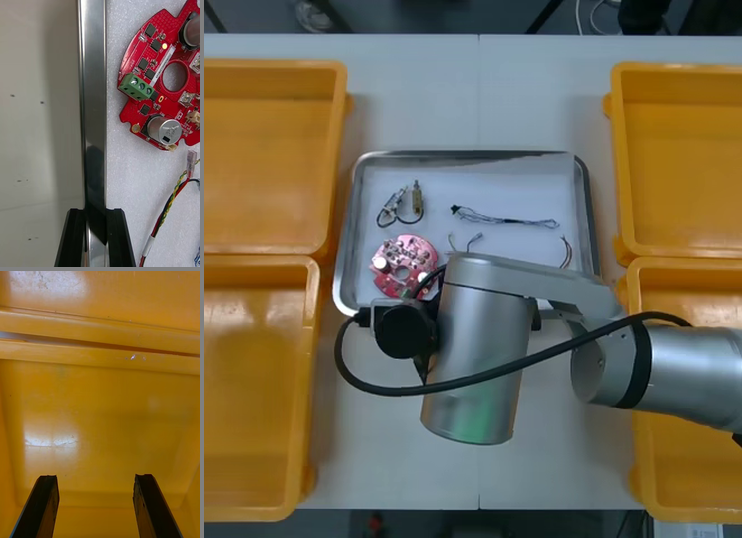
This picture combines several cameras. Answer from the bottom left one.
Judging from the image, how far is the point at [92, 413] from the bin floor at pixel [102, 408]? -> ~1.4 cm
depth of the point at [108, 461] -> ~26.8 cm
Need depth of the point at [34, 457] from the camera. -> ~25.8 cm
what is distance of the bin floor at pixel [102, 408] to the camera -> ~22.9 cm
